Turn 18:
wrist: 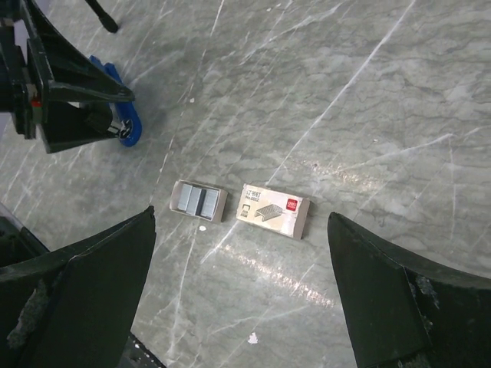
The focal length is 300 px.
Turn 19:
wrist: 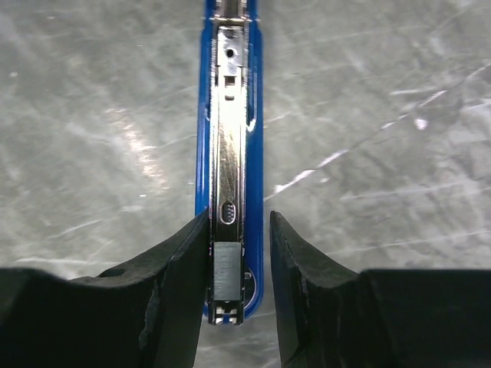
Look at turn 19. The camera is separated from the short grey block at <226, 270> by 133 millimetres.
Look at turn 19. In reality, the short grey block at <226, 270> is 12 millimetres wide.
